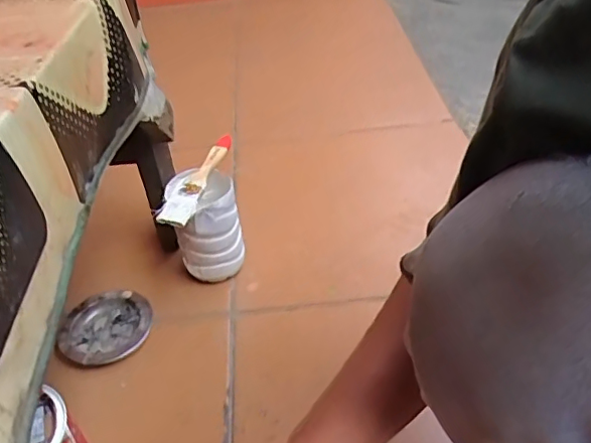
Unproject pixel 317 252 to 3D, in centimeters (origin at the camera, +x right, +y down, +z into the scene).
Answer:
(3.1, 4.4, 80.4)

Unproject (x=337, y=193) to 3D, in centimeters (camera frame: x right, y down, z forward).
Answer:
(7.0, -4.6, 94.4)

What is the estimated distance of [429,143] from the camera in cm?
104.5

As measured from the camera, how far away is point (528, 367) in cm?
19.4

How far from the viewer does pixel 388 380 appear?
0.372 meters

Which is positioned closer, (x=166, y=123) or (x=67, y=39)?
(x=67, y=39)

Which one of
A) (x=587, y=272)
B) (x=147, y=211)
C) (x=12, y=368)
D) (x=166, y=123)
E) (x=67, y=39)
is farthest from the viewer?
(x=147, y=211)

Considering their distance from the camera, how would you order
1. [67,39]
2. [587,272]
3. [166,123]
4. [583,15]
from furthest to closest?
1. [166,123]
2. [67,39]
3. [583,15]
4. [587,272]

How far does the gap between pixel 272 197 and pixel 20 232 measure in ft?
1.901

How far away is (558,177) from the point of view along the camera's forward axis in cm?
21.2

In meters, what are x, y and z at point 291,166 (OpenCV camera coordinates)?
(-0.007, -0.096, 0.992)

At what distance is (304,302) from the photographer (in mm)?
732

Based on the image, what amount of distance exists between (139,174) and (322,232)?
281 mm

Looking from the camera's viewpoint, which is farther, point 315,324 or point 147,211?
point 147,211

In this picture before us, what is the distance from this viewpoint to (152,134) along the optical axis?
716mm

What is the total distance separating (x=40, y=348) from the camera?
34.1 centimetres

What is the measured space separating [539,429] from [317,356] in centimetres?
47.1

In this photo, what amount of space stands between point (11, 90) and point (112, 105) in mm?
151

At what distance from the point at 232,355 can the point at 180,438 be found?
107 millimetres

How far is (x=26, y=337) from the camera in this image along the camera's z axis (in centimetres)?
32.8

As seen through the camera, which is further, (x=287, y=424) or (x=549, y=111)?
(x=287, y=424)

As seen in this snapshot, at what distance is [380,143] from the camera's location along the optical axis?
1042 millimetres

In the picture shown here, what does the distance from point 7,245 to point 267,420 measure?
1.195 ft
